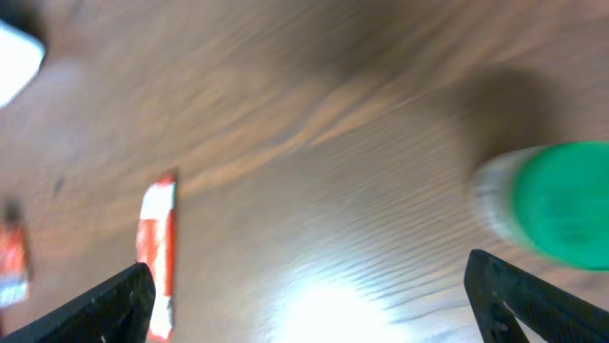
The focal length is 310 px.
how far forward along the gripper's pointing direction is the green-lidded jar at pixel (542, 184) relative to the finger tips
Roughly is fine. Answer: around 6 cm
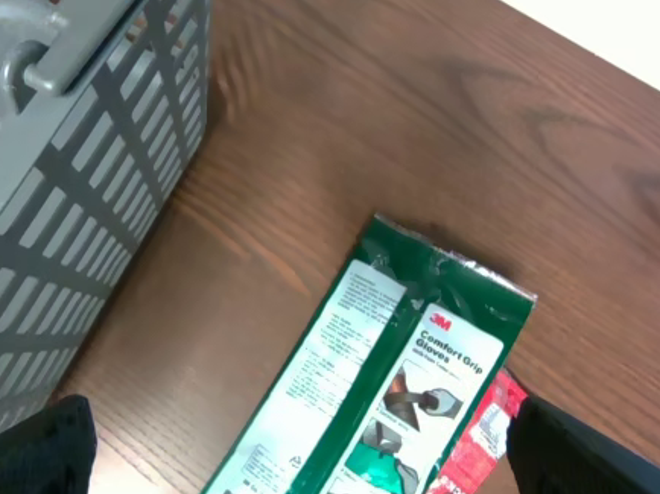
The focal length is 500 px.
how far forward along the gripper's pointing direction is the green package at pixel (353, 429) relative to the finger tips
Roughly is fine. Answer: around 19 cm
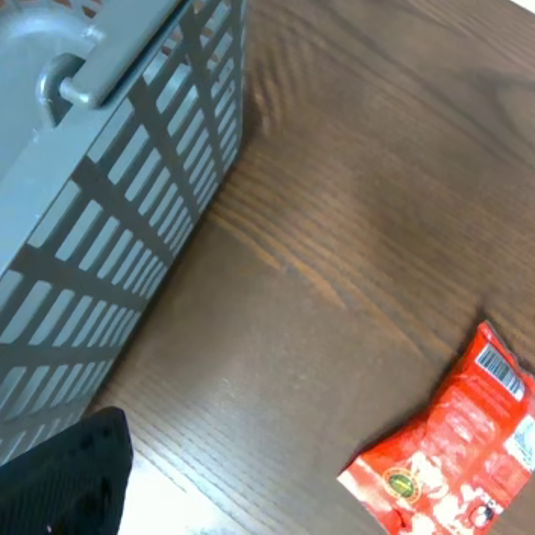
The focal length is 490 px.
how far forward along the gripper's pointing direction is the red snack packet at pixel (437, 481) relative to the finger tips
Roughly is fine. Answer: around 18 cm
